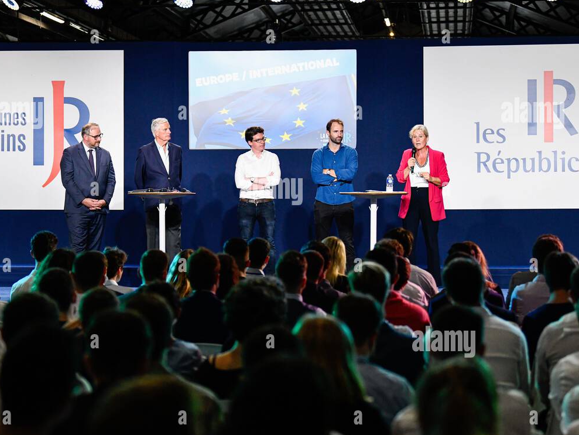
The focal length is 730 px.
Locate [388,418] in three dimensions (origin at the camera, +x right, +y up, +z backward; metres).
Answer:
(0.29, -0.60, -2.19)

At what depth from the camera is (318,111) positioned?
9.01m

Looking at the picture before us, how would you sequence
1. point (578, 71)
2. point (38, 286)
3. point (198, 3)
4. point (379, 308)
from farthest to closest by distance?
point (198, 3)
point (578, 71)
point (38, 286)
point (379, 308)

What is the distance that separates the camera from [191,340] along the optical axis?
3305 mm

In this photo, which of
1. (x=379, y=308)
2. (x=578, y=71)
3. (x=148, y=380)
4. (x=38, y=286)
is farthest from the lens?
(x=578, y=71)

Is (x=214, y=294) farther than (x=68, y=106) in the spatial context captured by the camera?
No

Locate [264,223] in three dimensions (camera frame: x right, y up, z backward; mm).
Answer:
(-274, -67, -7980)

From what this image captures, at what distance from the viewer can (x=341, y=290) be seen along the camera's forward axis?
4.59 meters

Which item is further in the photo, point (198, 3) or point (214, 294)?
point (198, 3)

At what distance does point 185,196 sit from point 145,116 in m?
1.12

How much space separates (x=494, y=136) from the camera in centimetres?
894

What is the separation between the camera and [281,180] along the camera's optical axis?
9.22m

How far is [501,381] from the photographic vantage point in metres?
2.82

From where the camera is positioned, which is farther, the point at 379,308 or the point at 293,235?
the point at 293,235

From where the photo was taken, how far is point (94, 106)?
29.9ft

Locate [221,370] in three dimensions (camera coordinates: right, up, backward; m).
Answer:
(-0.23, -0.52, -2.51)

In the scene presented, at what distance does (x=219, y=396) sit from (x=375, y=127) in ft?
23.0

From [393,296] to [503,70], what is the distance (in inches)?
245

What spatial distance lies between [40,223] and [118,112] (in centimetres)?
172

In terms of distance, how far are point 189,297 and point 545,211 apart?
6642mm

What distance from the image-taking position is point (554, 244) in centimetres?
449

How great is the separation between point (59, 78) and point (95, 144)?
2000 millimetres

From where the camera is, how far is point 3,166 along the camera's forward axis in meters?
9.12
